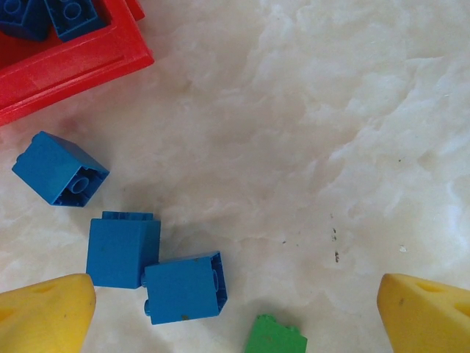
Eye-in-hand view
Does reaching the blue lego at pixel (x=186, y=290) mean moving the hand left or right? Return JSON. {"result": "left"}
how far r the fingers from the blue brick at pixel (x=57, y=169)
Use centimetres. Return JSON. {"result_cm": 14.5}
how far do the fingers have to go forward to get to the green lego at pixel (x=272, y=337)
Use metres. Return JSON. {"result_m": 0.039}
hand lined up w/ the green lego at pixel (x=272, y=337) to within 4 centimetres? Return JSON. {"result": false}
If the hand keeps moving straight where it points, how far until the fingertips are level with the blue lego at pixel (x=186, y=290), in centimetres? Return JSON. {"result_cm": 4.7}
